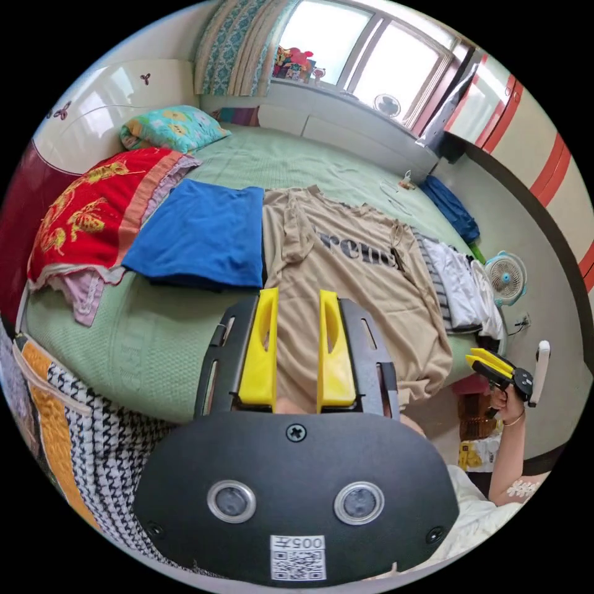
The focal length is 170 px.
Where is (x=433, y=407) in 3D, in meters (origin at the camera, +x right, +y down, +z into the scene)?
(1.324, 1.041, 1.241)

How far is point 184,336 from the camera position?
0.37 m

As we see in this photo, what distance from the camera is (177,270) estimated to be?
0.34 m

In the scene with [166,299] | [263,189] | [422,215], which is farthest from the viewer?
[422,215]

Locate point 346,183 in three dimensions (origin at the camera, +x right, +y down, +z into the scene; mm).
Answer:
(313, -821, 1014)

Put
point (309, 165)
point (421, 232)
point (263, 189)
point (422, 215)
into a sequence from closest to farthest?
point (263, 189), point (421, 232), point (309, 165), point (422, 215)

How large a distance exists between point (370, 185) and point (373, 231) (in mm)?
800

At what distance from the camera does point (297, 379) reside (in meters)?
0.40

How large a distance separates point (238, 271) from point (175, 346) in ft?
0.80

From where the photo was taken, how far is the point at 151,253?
1.087 feet

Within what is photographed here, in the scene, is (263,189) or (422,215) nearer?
(263,189)

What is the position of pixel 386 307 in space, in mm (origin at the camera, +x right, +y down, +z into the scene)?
(306, 15, 580)

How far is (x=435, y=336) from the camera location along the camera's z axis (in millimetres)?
553

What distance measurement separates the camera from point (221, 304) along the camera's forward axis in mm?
430

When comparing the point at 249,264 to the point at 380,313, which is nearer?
the point at 249,264

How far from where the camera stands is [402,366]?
1.602 ft

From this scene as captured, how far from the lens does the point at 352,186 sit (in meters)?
1.03

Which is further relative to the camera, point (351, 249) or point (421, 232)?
point (421, 232)

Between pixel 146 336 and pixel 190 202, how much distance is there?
44.3 centimetres

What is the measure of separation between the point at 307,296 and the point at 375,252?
396 millimetres

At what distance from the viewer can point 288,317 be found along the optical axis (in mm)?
457

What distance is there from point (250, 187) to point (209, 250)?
397mm

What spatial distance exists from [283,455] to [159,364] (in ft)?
1.43
